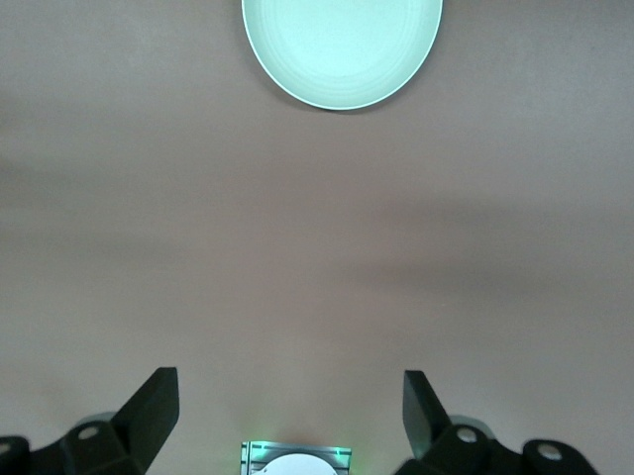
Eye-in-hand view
<question>Need depth of the spot at (96, 453) from the camera. (Unit: centimeters) A rough figure will do.</question>
<answer>I'd say 10 centimetres.</answer>
<question>Judge whether the spot at (180, 454) lies more than 34 centimetres away from the camera. (yes/no)</question>
<answer>yes</answer>
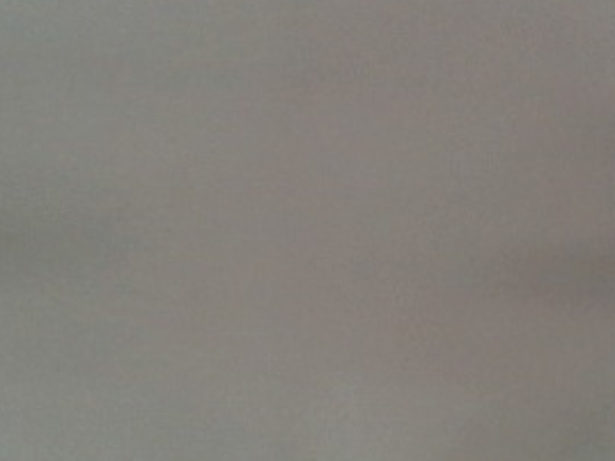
<question>Need depth of the spot at (74, 448) from the camera. (Unit: centimeters) A rough figure will do.</question>
<answer>I'd say 67 centimetres.</answer>
<question>Judge whether the spot at (561, 331) lies more than 40 centimetres away from the camera. (yes/no)</question>
<answer>yes</answer>
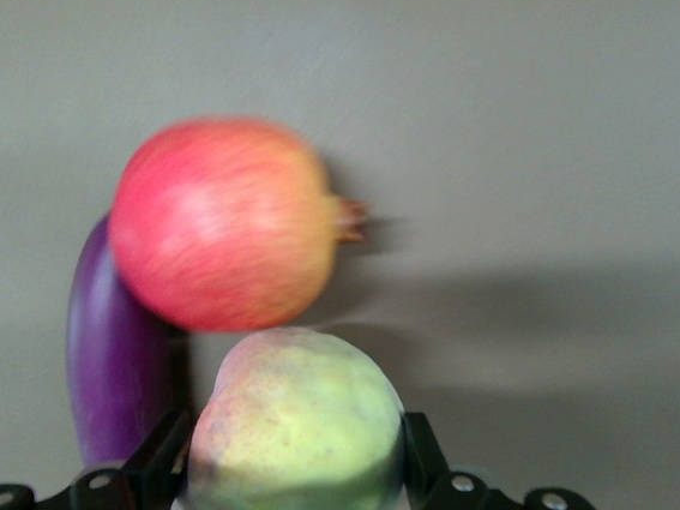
<question>Need depth of the spot at (360, 126) from the camera. (Unit: centimeters) A rough figure will do.</question>
<answer>I'd say 20 centimetres.</answer>
<question>Judge whether the spot at (521, 191) lies more than 34 centimetres away from the camera. (yes/no)</question>
<answer>no</answer>
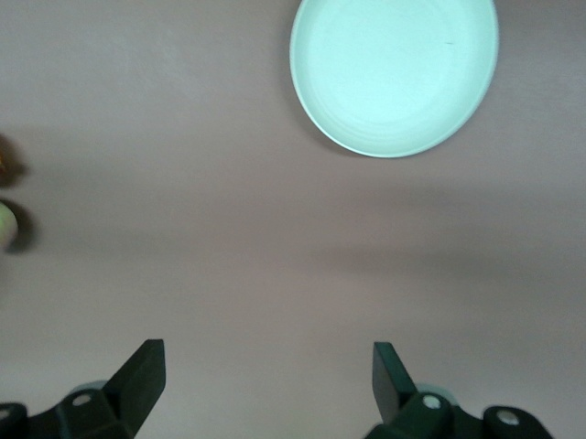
<question>Need depth of the spot at (81, 165) from the camera. (Unit: centimeters) A rough figure will do.</question>
<answer>I'd say 47 centimetres.</answer>
<question>Judge whether the spot at (256, 178) lies more than 90 centimetres away from the camera. (yes/no)</question>
<answer>no</answer>
